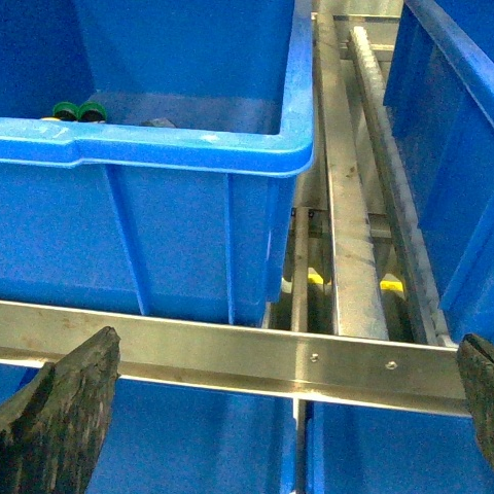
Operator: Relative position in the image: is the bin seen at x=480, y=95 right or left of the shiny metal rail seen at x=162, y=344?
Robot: Right.
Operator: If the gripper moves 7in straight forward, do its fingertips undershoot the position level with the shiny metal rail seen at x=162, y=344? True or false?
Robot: False.
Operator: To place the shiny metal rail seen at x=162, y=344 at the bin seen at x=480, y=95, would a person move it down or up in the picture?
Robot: Up.
